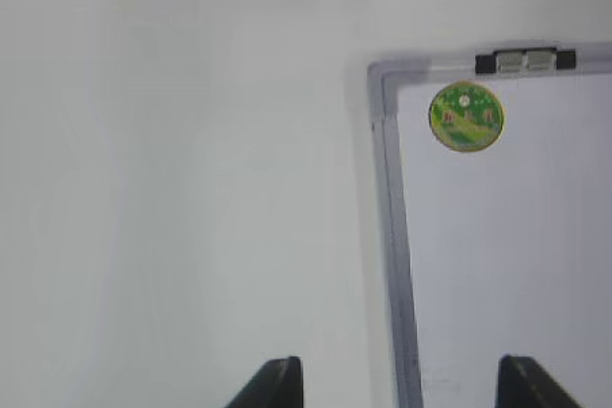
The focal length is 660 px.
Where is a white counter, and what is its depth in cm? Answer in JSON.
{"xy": [160, 198], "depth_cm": 45.9}
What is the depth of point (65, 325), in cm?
43.4
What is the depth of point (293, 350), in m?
0.436
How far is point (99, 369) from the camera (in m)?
0.428
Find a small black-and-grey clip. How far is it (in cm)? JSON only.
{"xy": [524, 60], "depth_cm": 48.7}
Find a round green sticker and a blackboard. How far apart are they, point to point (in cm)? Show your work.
Round green sticker: pixel (466, 114), depth: about 47.7 cm
Blackboard: pixel (592, 254), depth: about 45.6 cm
Difference across the image: about 13.0 cm
Depth difference = 47.7 - 45.6 = 2.1 cm
Straight-line distance = sqrt(difference across the image^2 + depth difference^2) = sqrt(13.0^2 + 2.1^2) = 13.2 cm
